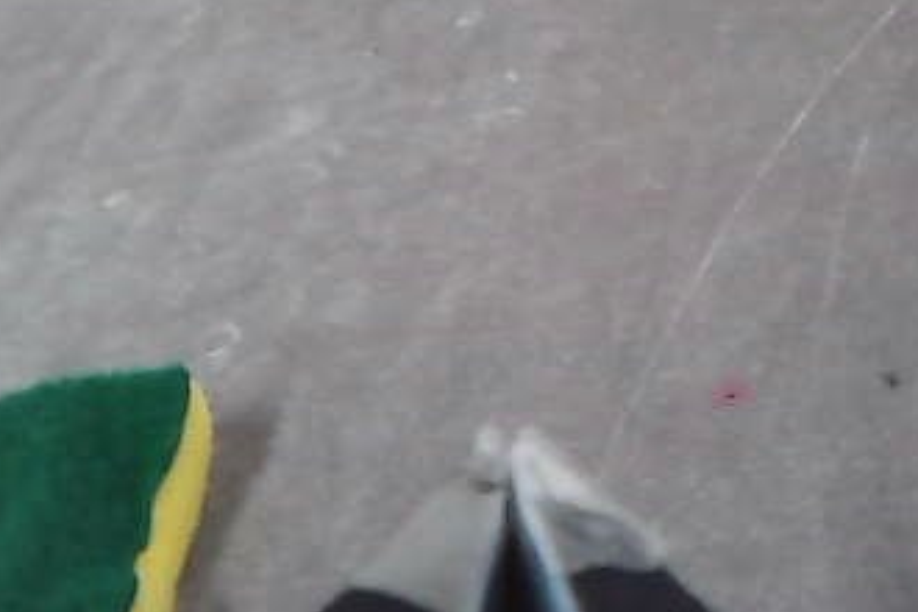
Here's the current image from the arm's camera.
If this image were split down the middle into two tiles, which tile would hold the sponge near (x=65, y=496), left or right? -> Left.
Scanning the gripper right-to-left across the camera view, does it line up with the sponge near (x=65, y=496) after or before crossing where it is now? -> After.
